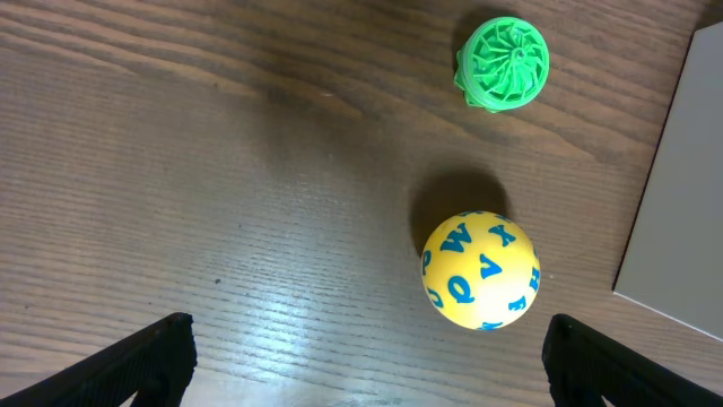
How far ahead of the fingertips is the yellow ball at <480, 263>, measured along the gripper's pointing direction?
80 millimetres
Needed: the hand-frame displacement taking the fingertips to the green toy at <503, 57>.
right 78 millimetres, then up 56 millimetres, then forward 150 millimetres
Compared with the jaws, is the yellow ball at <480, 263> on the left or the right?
right
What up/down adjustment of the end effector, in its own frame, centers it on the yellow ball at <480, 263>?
down 34 millimetres
